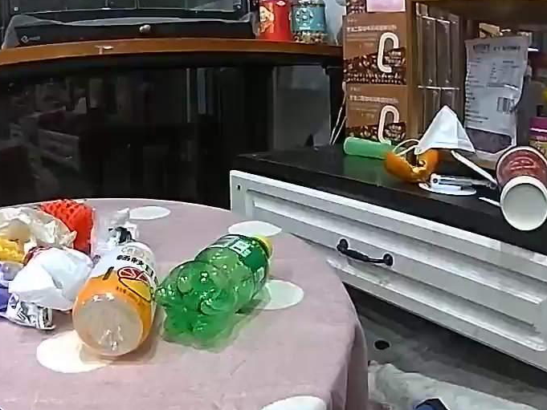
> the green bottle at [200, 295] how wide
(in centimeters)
~5.4 centimeters
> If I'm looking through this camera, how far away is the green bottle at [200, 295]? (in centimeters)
~36.7 centimeters
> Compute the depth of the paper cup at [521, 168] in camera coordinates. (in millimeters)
~515 millimeters
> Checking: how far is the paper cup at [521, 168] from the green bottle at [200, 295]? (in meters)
~0.444 meters
